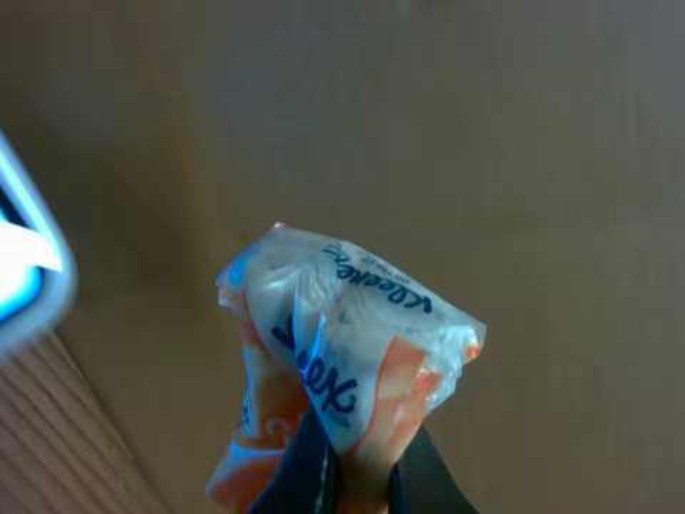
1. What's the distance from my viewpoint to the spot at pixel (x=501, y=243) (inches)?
8.2
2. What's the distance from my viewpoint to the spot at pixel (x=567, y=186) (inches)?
7.6
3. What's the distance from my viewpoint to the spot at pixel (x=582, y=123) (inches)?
7.1
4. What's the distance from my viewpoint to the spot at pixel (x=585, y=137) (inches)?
7.2
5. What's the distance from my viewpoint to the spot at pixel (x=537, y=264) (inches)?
8.3
